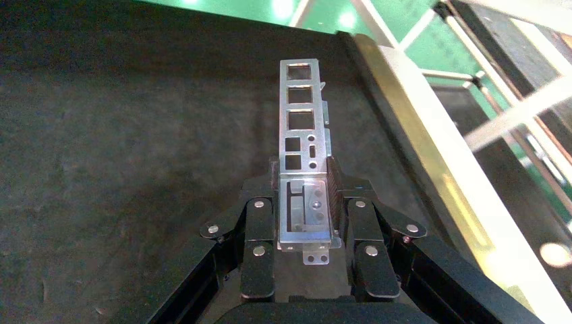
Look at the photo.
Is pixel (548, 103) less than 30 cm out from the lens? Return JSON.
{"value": false}
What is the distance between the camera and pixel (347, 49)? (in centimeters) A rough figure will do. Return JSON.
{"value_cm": 38}
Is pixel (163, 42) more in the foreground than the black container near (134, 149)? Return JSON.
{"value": false}
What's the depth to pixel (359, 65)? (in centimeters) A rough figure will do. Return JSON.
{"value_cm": 37}
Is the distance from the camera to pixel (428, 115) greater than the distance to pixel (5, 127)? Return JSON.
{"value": true}
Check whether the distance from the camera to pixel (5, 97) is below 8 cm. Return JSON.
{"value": false}
